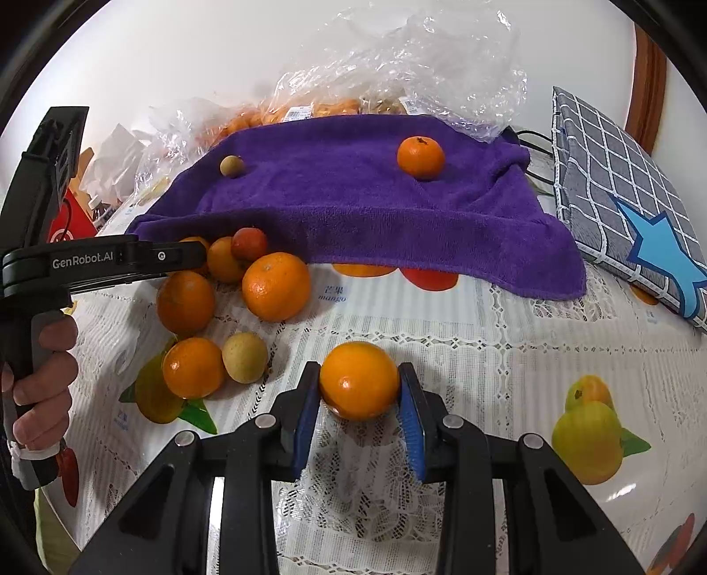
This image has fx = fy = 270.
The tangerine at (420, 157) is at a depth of 20.1 centimetres.
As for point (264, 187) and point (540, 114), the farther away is point (540, 114).
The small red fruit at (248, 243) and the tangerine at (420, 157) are 15.3 centimetres apart.
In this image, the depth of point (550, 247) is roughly 12.7 centimetres.
